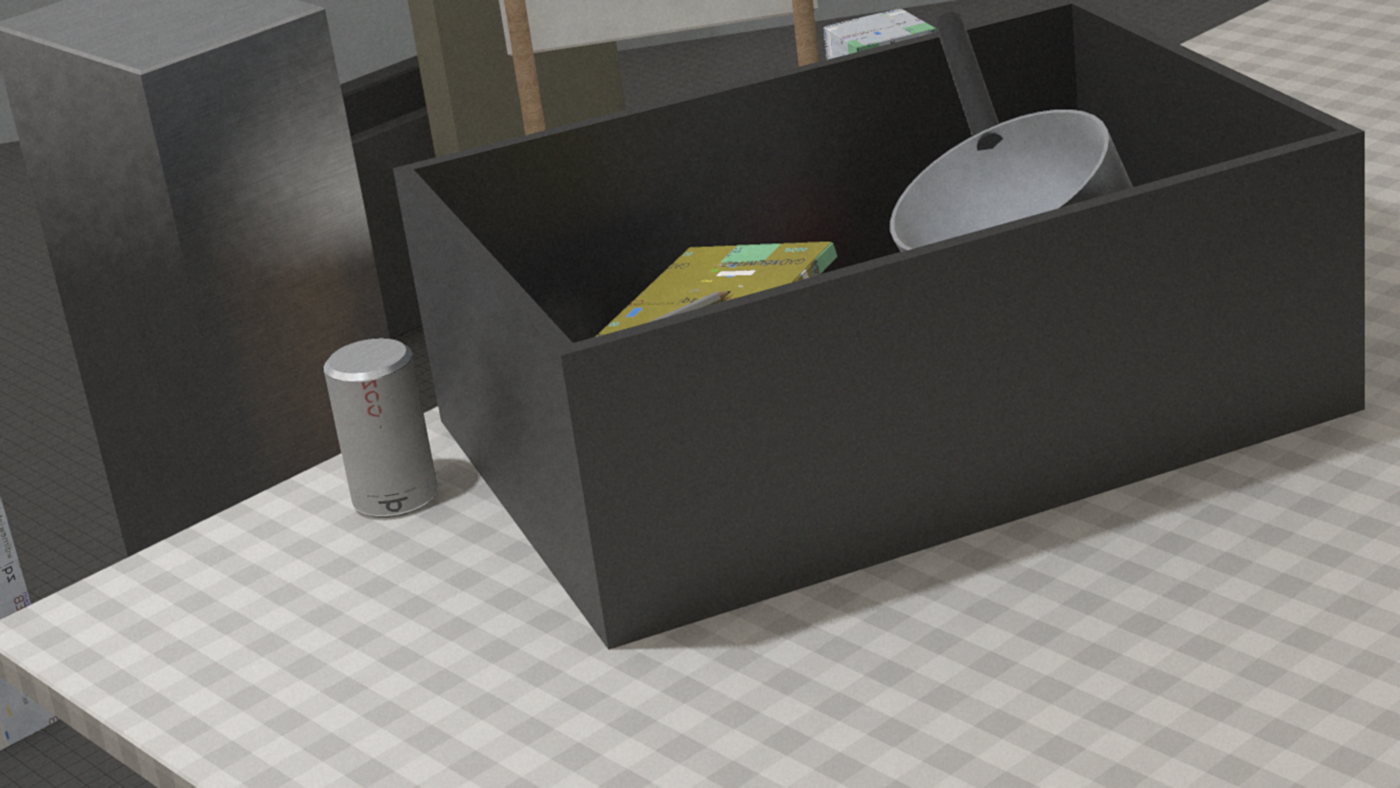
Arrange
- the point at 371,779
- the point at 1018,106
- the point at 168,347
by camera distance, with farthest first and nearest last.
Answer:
the point at 168,347 > the point at 1018,106 > the point at 371,779

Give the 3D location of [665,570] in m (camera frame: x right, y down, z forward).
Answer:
(-0.023, 0.118, 1.629)

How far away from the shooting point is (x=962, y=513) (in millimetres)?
1704

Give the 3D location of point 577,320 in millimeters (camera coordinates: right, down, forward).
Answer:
(-99, -59, 1974)

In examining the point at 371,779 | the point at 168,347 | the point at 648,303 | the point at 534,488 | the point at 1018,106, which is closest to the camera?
the point at 371,779

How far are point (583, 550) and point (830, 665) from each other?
182 millimetres

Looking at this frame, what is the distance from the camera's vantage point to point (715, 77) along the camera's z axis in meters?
5.12

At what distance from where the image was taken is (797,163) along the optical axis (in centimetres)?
199.5

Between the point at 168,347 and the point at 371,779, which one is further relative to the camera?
the point at 168,347

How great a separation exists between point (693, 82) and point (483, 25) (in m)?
1.25

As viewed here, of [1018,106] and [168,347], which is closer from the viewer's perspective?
[1018,106]

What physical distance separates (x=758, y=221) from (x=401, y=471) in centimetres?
38.1

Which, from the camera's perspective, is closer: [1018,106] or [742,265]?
[742,265]

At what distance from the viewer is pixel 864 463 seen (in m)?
1.66

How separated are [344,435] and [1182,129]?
694 mm

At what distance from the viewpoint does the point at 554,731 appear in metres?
1.56

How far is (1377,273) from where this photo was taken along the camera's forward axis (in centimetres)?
201.1

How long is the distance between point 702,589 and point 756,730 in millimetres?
144

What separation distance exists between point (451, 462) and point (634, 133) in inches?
11.67

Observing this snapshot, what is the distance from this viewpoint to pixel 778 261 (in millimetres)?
1819

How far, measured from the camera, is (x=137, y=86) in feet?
9.55

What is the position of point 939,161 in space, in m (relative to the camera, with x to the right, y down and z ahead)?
(0.178, -0.173, 1.821)

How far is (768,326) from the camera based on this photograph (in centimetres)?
158.8
